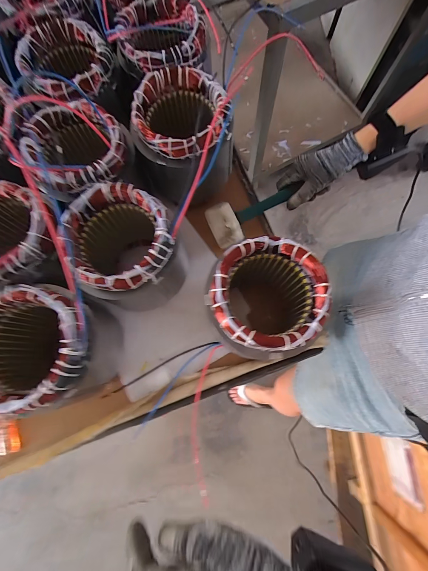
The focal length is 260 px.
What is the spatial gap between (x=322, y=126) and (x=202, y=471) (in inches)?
66.47

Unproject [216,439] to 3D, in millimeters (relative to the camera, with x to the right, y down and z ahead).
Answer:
(12, 664, 1132)

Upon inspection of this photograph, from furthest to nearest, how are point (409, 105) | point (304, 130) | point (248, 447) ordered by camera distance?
point (304, 130)
point (248, 447)
point (409, 105)

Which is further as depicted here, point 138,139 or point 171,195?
point 171,195

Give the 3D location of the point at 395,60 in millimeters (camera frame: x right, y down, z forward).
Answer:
(802, -992, 1160)

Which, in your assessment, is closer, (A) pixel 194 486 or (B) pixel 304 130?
(A) pixel 194 486

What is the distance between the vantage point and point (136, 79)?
16.71 inches

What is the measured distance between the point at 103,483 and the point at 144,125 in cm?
129.6

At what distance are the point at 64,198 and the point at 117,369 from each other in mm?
268

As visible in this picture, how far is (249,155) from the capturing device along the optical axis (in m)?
1.247

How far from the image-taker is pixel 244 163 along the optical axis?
125.3 centimetres

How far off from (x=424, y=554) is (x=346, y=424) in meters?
0.498

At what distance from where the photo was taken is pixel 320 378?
0.512 m

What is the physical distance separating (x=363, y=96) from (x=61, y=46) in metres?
1.553

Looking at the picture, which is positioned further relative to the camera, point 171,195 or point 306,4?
point 306,4

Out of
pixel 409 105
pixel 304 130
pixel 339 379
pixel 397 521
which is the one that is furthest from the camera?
pixel 304 130

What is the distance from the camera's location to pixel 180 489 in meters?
1.080

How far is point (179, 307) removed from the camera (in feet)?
1.528

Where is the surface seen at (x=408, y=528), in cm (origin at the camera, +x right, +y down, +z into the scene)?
(52.7, 65.9, 71.4)

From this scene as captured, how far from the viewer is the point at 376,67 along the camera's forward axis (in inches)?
52.57

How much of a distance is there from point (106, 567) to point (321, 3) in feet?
6.557

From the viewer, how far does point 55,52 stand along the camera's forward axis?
42.0 centimetres

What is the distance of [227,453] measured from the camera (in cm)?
112.2
